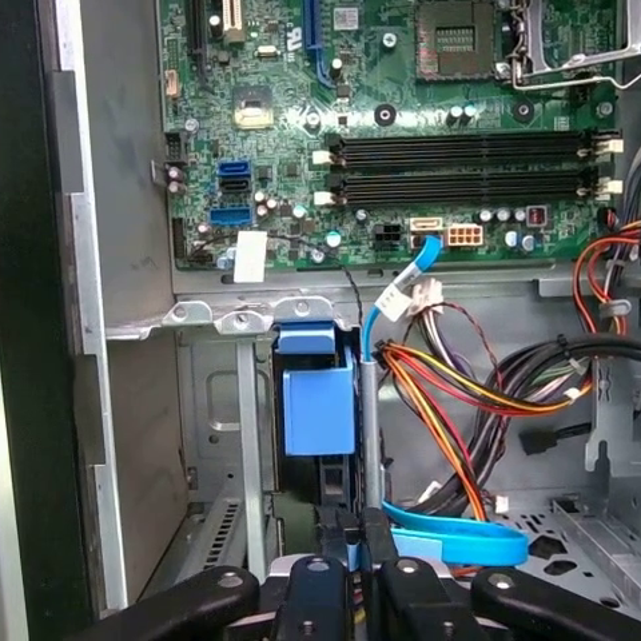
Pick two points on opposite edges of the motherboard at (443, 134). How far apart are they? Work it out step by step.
Real size ~ 23.7 cm
Endpoints: (166, 134), (613, 134)
Apparent size = 613 - 166 = 447 px
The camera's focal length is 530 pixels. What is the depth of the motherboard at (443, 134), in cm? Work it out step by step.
Depth = focal length * real size / apparent size = 530 * 23.7 / 447 = 28.1 cm
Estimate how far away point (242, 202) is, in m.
0.290
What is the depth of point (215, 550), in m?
0.251
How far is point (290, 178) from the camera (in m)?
0.290
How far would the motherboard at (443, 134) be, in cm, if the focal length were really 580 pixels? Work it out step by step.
Depth = focal length * real size / apparent size = 580 * 23.7 / 447 = 30.8 cm
